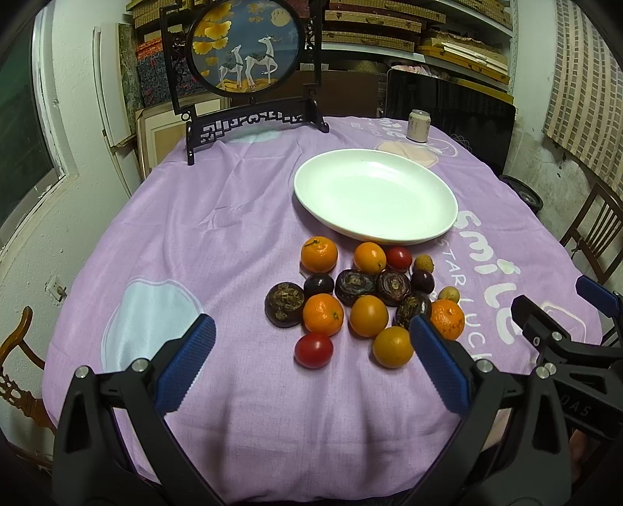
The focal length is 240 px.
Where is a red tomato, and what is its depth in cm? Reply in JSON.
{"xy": [314, 348], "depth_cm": 17.8}
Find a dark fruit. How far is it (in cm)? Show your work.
Location: (284, 301)
Opposite edges: (284, 282), (284, 327)
Span in pixels = 327 − 282 = 45 px
Actual span ≈ 4.3 cm
Depth = focal length × actual span ÷ span in pixels = 240 × 4.3 ÷ 45 = 22.9 cm
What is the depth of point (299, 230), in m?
0.310
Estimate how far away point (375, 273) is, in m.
0.245
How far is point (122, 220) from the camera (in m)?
0.336
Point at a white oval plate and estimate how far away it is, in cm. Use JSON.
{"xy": [381, 197], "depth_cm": 36.2}
